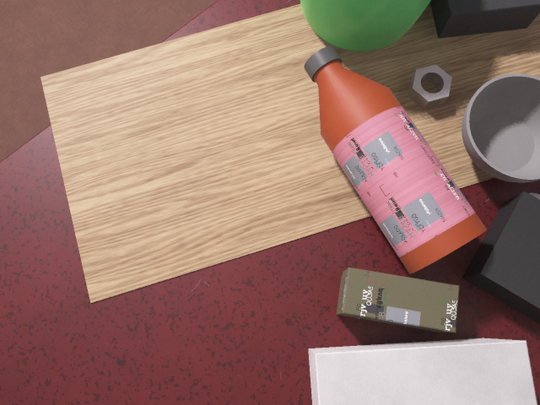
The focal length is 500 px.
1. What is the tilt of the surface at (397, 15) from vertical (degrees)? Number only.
3
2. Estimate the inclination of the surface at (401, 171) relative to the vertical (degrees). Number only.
77
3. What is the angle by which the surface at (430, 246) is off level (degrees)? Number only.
34
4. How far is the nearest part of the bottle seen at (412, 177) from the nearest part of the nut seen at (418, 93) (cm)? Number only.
3.1
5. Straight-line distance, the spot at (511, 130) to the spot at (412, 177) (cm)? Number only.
13.6
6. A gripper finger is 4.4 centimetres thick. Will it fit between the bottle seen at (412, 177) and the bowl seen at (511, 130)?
No
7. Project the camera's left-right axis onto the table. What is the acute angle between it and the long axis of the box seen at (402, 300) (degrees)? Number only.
10
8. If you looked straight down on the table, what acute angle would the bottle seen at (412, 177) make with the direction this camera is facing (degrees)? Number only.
27
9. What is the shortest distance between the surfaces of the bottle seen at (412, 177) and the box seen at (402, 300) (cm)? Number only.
0.4
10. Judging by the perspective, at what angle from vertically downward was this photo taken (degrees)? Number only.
14
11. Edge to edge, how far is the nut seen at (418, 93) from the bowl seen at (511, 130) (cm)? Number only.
2.1
